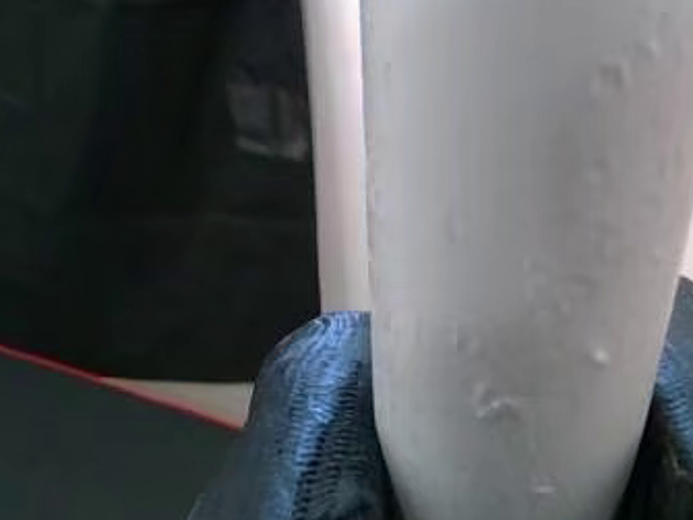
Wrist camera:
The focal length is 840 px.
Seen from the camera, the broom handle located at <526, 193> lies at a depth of 5.6 centimetres.
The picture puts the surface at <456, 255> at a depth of 5.7 centimetres.
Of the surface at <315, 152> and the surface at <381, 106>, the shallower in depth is the surface at <381, 106>.
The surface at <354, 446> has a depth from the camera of 6.7 centimetres.
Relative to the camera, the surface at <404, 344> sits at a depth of 6.2 centimetres.
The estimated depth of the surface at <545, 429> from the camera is 6.1 centimetres.
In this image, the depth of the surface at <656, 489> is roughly 6.5 centimetres.
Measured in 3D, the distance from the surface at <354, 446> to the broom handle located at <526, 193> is 2.5 centimetres.
